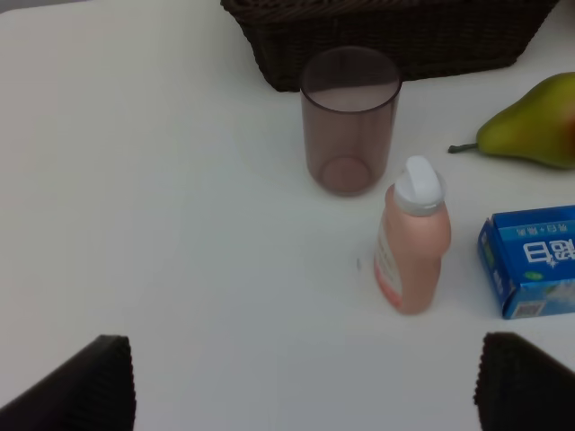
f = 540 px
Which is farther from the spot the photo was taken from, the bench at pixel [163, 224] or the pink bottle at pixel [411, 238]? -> bench
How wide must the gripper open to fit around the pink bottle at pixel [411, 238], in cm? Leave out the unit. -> 3.7
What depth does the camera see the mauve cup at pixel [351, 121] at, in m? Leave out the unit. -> 0.296
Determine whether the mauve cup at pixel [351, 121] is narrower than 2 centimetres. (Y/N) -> N.
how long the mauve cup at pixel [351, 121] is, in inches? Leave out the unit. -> 3.5
